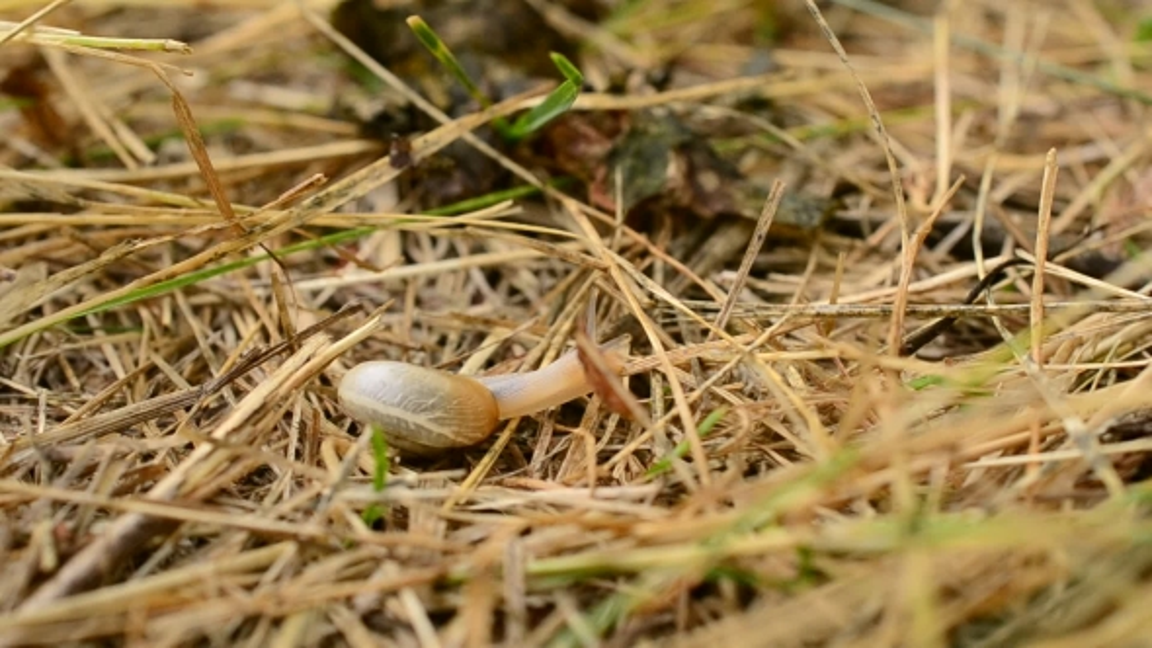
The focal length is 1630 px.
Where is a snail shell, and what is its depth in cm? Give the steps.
Pixel: (420, 406)
Endpoints: (340, 387), (498, 422)
Size in pixels = sqrt((498 - 340)^2 + (422 - 387)^2) = 162 px
Physical size ≈ 1.4 cm
Distance from the camera = focal length * physical size / size in pixels = 1630 * 1.4 / 162 = 14.1 cm
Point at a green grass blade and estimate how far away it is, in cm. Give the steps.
Pixel: (446, 57)
Endpoints: (411, 16), (487, 106)
Size in pixels = sqrt((487 - 411)^2 + (106 - 16)^2) = 118 px
Physical size ≈ 1.2 cm
Distance from the camera = focal length * physical size / size in pixels = 1630 * 1.2 / 118 = 16.6 cm
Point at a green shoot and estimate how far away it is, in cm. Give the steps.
Pixel: (481, 98)
Endpoints: (409, 26), (565, 112)
Size in pixels = sqrt((565 - 409)^2 + (112 - 26)^2) = 178 px
Physical size ≈ 1.8 cm
Distance from the camera = focal length * physical size / size in pixels = 1630 * 1.8 / 178 = 16.5 cm
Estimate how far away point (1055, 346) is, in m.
0.149
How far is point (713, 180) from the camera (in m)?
0.173
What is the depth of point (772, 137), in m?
0.186
